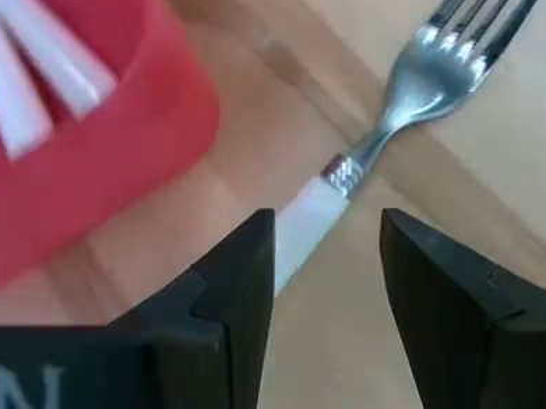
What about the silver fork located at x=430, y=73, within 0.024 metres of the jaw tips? no
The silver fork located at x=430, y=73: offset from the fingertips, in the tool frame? right 0.030 metres, up 0.030 metres and forward 0.040 metres
